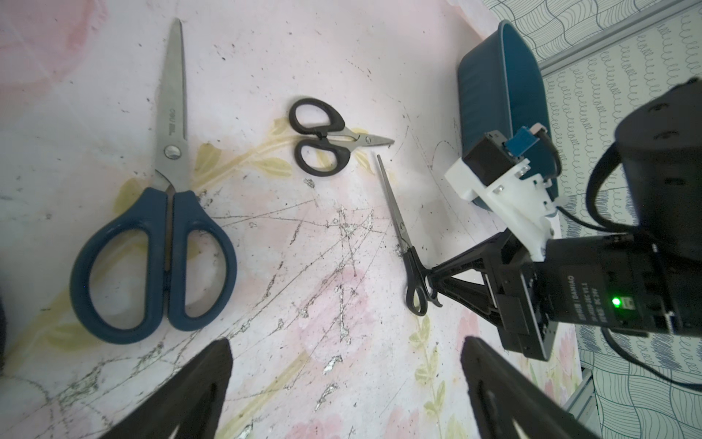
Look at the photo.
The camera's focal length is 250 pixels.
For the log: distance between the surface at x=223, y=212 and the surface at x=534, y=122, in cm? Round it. roughly 47 cm
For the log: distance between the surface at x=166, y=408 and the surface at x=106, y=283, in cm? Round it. roughly 9 cm
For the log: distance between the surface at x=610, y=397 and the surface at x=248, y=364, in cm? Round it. roughly 82 cm
